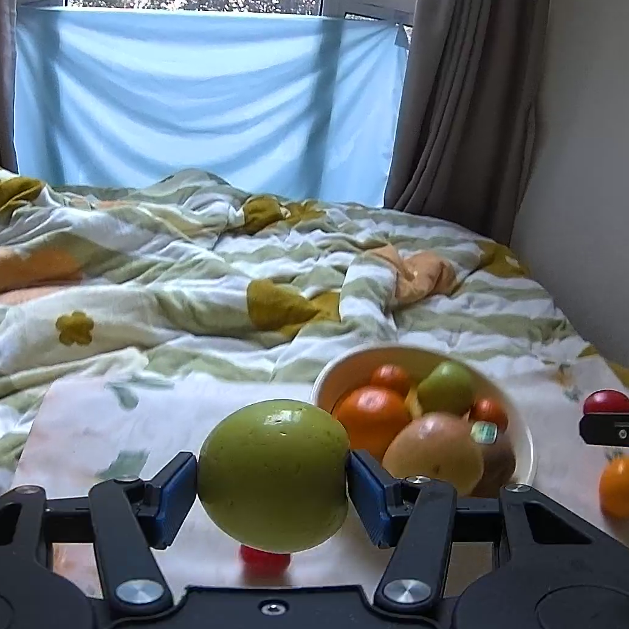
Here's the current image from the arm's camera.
width of the green apple near (274,461) in scene:
4.4 centimeters
distance between the green apple near (274,461) and the bowl near (349,371):
27.1 centimeters
the red fruit near (261,563) to the orange near (625,484) dist:
30.8 centimeters
distance from camera to the bowl:
38.9 centimeters
